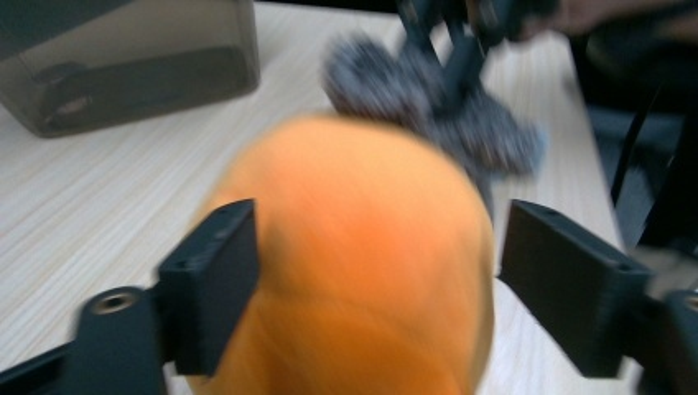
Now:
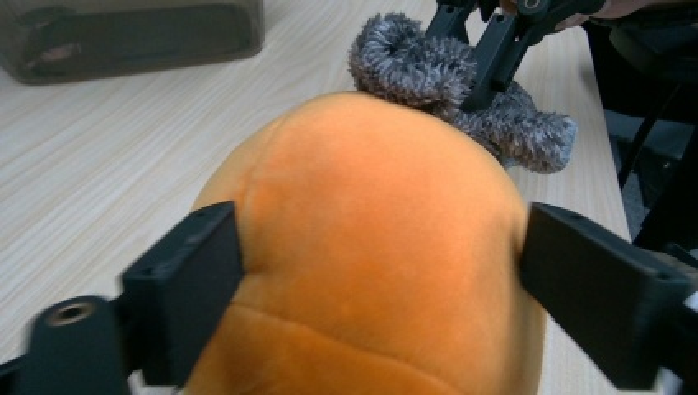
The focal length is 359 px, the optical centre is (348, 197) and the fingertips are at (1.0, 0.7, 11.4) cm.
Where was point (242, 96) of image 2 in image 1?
[242, 132]
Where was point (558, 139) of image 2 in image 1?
[527, 143]
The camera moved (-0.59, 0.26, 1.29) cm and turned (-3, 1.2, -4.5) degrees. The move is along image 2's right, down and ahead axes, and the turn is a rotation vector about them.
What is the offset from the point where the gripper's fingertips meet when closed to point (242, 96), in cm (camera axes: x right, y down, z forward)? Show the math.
Match in image 1: (242, 132)
Lens distortion: small
Corrected for the turn = (242, 132) rotated by (3, -1.2, 4.5) degrees = (239, 103)
Shift in y = 103 - 96 = 7 px, too small to triangulate
Depth by eye ~ 27.8 cm
Right of the camera = (x - centre x) * depth / focal length = (242 - 348) * 27.8 / 359 = -8.2 cm
Down from the camera = (y - centre y) * depth / focal length = (96 - 197) * 27.8 / 359 = -7.8 cm
Offset = (right, down, depth) - fingertips = (-8.2, -7.8, 27.8) - (1.0, 0.7, 11.4) = (-9.2, -8.5, 16.4) cm
Between the fingers? no
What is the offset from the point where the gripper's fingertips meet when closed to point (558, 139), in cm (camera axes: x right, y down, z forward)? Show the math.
Match in image 1: (527, 143)
Lens distortion: small
Corrected for the turn = (527, 143) rotated by (3, -1.2, 4.5) degrees = (524, 138)
Shift in x = 524 - 558 = -34 px
Pixels from centre = 524 - 348 = 176 px
Depth = (focal length * move right - pixels from centre * move ahead) / shift = (359 * (-0.59) - 176 * 1.29) / (-34) = (-211.81 - 227.04) / (-34) = -438.85 / (-34) = 12.9 cm
Right of the camera = (x - centre x) * depth / focal length = (558 - 348) * 12.9 / 359 = 7.5 cm
Down from the camera = (y - centre y) * depth / focal length = (139 - 197) * 12.9 / 359 = -2.1 cm
Offset = (right, down, depth) - fingertips = (7.5, -2.1, 12.9) - (1.0, 0.7, 11.4) = (6.5, -2.8, 1.5) cm
Between the fingers? no
